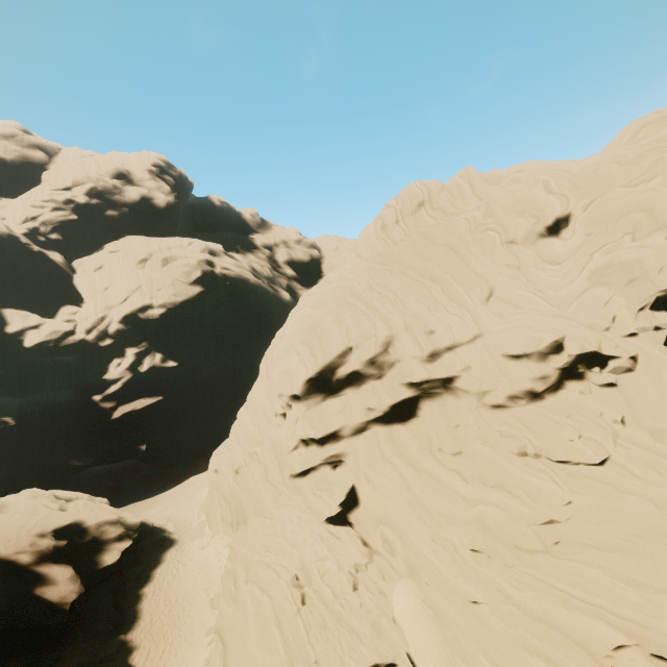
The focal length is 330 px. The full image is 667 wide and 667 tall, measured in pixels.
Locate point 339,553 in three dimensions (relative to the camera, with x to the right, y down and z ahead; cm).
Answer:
(36, 1380, 2088)

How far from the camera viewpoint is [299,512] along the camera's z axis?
25203mm

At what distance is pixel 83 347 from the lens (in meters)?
54.1

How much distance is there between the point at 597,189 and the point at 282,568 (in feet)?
110

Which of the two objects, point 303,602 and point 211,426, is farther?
point 211,426

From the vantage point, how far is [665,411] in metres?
18.6

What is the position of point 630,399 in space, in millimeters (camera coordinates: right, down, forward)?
(17378, 3879, 19547)

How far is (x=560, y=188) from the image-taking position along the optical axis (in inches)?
1048

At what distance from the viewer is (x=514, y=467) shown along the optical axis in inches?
799

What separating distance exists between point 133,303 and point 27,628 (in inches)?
1746

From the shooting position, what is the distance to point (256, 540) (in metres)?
23.0

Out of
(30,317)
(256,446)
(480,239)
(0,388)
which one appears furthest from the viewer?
(30,317)

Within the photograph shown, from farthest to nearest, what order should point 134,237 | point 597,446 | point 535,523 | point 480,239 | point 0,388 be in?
point 134,237, point 0,388, point 480,239, point 597,446, point 535,523

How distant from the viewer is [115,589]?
26.1 m

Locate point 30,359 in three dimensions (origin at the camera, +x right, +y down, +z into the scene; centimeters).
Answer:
(-4653, 392, 5125)

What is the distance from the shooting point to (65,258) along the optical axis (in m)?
60.3

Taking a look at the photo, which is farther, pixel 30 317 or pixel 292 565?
pixel 30 317

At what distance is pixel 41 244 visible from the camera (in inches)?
2341

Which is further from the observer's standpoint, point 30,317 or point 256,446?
point 30,317

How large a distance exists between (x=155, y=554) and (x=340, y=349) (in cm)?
2537

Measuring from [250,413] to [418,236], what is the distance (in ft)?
84.8

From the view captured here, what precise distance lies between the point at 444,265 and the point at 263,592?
26460mm

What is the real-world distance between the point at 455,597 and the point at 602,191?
28276mm
